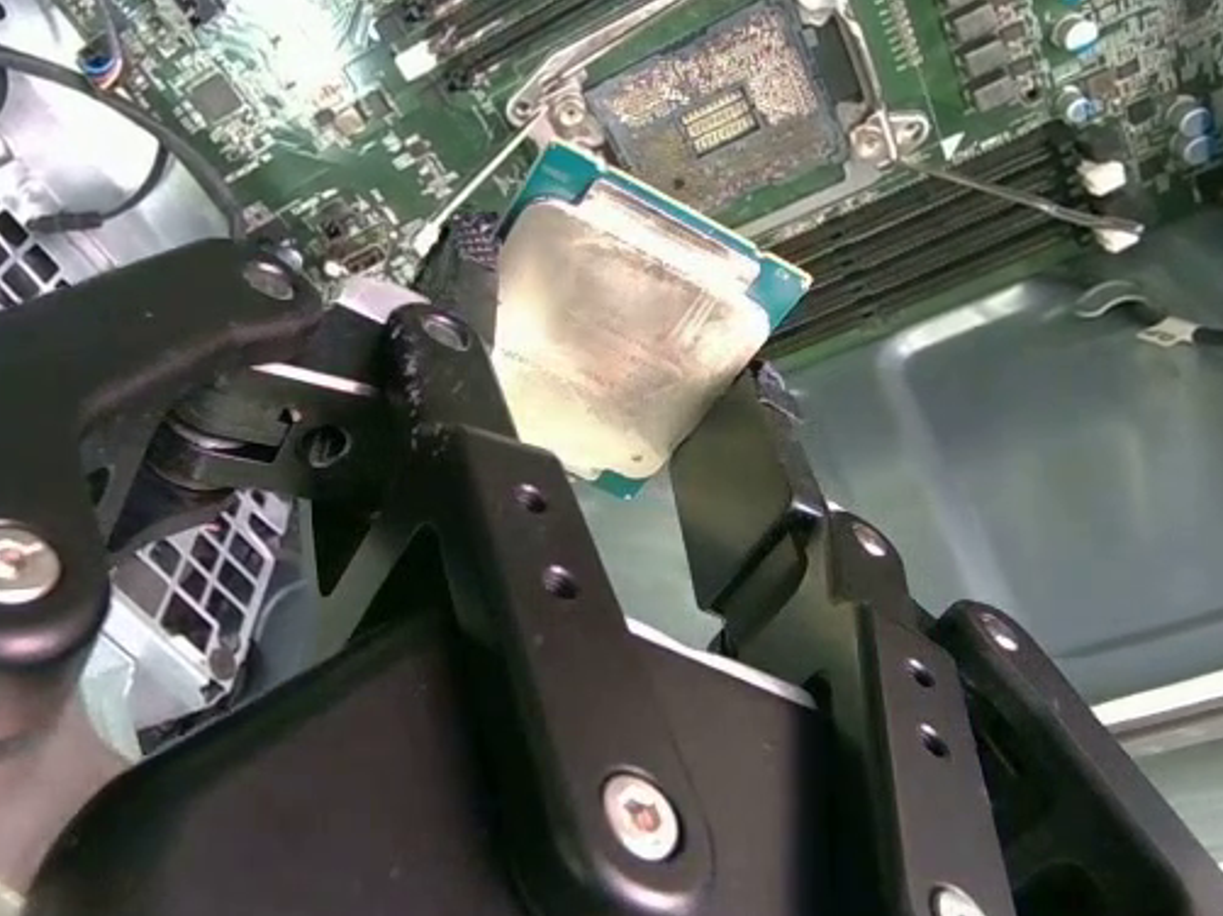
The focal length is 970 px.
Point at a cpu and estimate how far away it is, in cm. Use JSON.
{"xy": [632, 344], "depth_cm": 14.7}
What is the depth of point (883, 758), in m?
0.080
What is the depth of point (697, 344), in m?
0.147
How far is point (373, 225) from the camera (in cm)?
29.3
